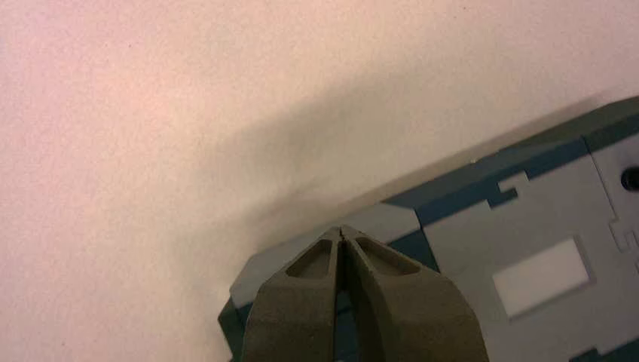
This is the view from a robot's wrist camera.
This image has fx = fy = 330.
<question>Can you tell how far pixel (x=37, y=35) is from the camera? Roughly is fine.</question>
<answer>24 centimeters.</answer>
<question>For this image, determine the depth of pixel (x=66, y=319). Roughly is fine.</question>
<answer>24 centimeters.</answer>
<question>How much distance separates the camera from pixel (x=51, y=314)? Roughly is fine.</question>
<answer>24 centimeters.</answer>
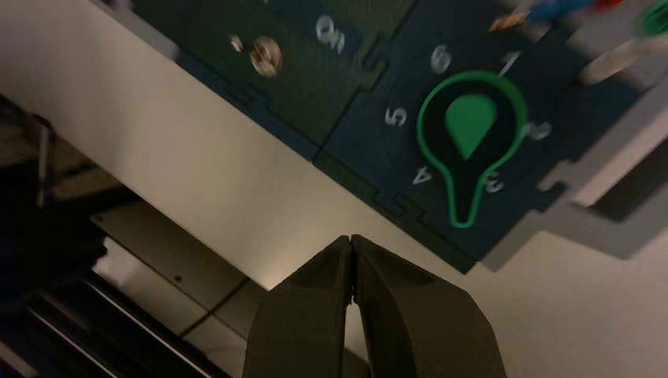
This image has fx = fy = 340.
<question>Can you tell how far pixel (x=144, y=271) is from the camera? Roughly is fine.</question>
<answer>44 centimeters.</answer>
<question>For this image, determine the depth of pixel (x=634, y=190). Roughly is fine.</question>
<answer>22 centimeters.</answer>
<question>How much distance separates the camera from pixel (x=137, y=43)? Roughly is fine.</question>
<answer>29 centimeters.</answer>
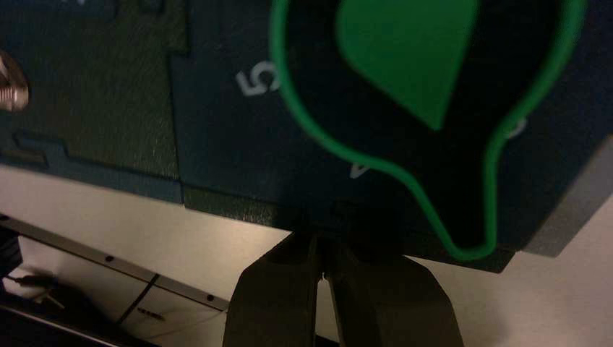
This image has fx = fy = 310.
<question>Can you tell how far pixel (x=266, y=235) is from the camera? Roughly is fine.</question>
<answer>22 centimeters.</answer>
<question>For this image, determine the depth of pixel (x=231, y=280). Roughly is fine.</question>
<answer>25 centimeters.</answer>
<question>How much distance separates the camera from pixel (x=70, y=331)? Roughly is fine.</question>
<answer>30 centimeters.</answer>
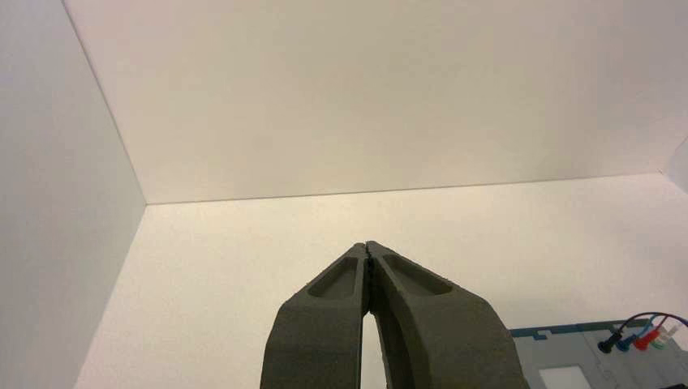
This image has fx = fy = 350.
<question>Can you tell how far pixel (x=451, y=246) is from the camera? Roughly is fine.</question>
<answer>61 centimeters.</answer>
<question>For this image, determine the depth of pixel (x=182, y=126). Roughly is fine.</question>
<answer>58 centimeters.</answer>
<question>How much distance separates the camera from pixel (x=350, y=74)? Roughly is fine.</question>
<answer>55 centimeters.</answer>
